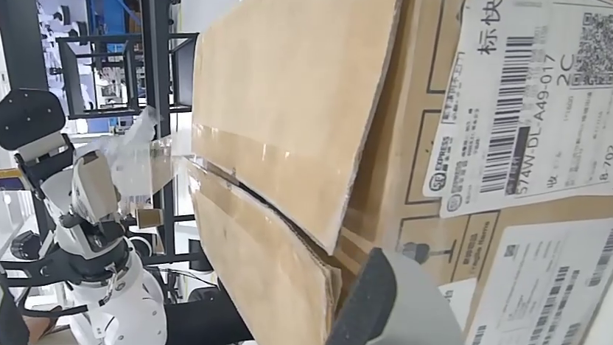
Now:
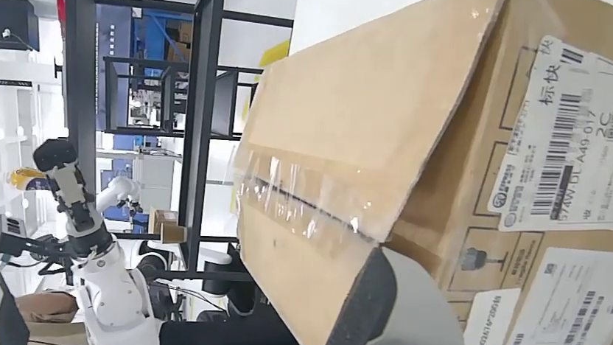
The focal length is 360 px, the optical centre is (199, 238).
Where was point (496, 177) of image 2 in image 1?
[430, 154]
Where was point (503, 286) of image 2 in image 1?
[454, 279]
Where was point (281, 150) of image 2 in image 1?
[222, 131]
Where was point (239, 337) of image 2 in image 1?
[227, 315]
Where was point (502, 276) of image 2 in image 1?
[452, 267]
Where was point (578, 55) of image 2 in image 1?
out of view
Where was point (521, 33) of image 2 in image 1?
out of view
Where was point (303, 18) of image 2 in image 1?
out of view
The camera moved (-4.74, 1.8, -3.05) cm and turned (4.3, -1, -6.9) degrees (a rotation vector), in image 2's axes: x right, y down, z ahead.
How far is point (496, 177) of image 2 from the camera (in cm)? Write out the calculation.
In image 1: (430, 154)
Lens distortion: too large to triangulate
Estimated depth: about 15.8 cm
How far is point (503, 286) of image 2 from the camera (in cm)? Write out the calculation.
In image 1: (454, 279)
Lens distortion: too large to triangulate
Estimated depth: about 18.0 cm
